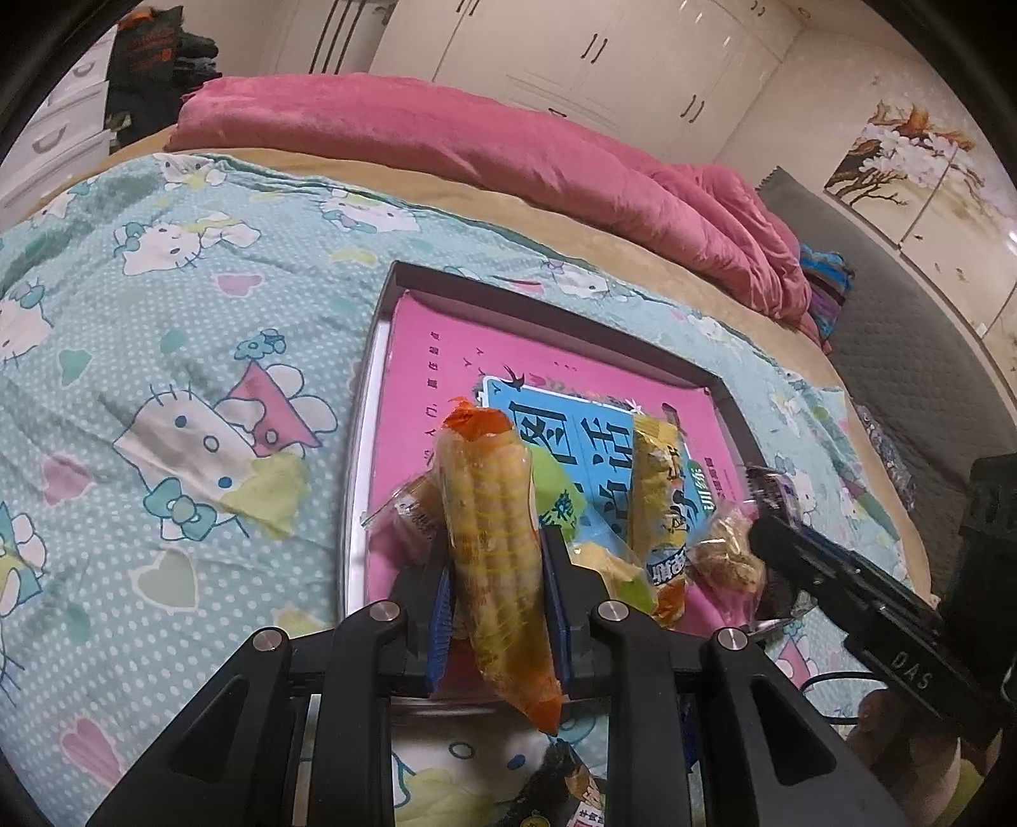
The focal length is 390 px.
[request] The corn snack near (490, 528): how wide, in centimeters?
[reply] It's about 2.2 cm across.
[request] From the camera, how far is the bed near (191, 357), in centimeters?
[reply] Somewhere near 15.1 cm.
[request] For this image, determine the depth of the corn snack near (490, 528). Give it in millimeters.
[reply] 91 mm.
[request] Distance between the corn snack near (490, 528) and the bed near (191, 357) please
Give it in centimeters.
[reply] About 17.8 cm.
